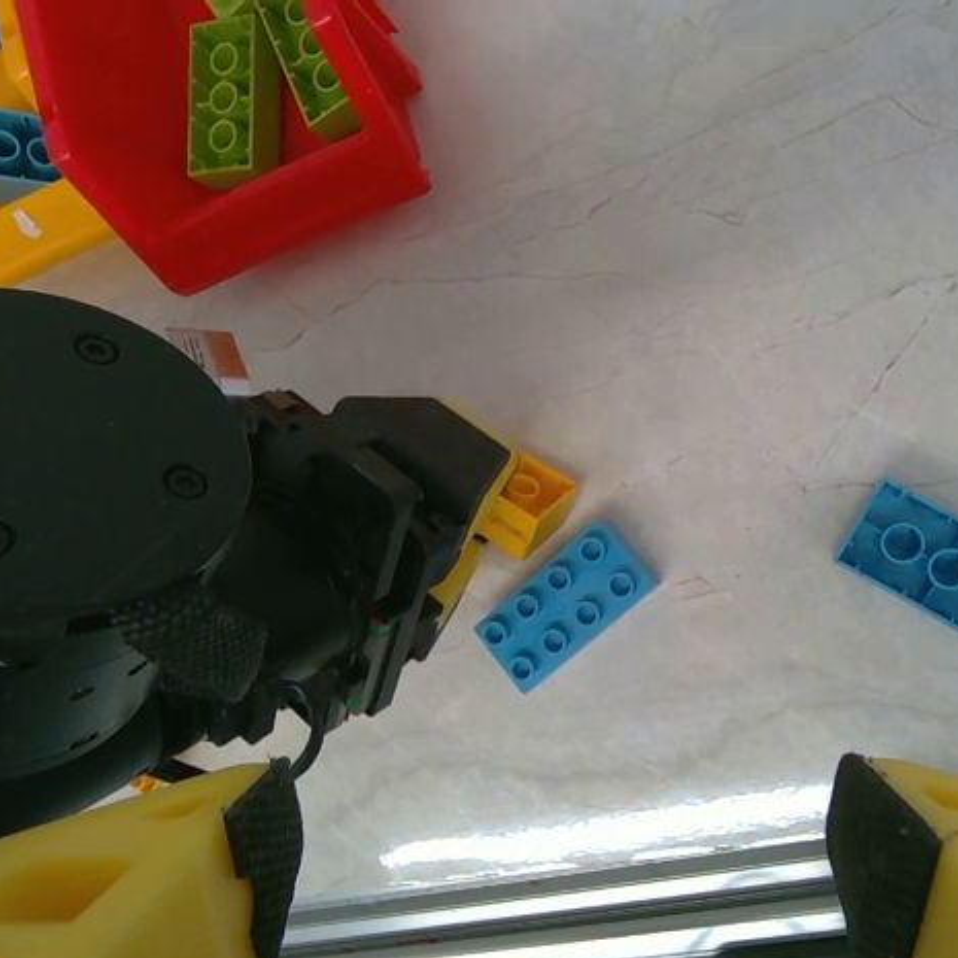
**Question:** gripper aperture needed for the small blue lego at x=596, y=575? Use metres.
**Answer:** 0.030 metres.

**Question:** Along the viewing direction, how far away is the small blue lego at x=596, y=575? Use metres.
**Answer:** 0.290 metres.

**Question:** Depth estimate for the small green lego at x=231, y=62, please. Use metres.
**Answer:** 0.338 metres.

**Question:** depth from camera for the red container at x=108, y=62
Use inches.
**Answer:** 12.5 inches.

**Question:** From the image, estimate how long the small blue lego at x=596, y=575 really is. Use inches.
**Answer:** 2.6 inches.

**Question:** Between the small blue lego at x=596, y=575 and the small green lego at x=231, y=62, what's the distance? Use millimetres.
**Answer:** 264 millimetres.

